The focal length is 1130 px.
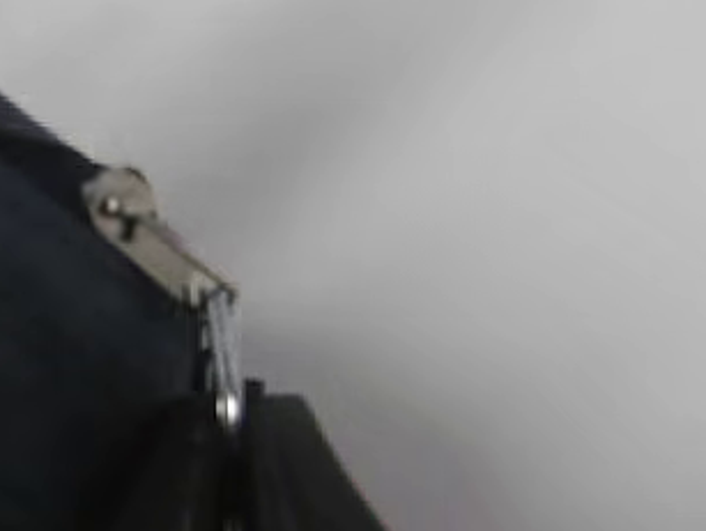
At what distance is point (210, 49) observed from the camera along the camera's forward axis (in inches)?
12.18

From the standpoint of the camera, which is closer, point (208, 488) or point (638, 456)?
point (208, 488)

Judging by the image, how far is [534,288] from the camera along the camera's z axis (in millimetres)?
252

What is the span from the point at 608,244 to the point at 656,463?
52 millimetres

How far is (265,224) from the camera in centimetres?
27.4

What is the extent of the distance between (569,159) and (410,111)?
41mm

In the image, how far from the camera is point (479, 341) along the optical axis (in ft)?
0.81

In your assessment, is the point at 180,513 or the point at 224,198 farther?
the point at 224,198

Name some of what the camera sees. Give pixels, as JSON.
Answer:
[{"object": "zipper slider", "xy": [152, 242]}]

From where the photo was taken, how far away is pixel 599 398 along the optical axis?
236 mm

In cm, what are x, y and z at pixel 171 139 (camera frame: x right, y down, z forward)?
(-4.8, -3.4, 29.5)

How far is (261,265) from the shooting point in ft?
0.88

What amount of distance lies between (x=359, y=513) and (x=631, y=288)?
0.17 m

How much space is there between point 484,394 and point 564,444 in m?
0.02

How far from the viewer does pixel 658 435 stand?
23.1 cm

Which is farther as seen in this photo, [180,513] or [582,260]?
[582,260]

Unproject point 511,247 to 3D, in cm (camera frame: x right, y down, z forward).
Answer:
(3.5, -0.4, 25.9)

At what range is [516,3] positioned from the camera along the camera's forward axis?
0.30 m
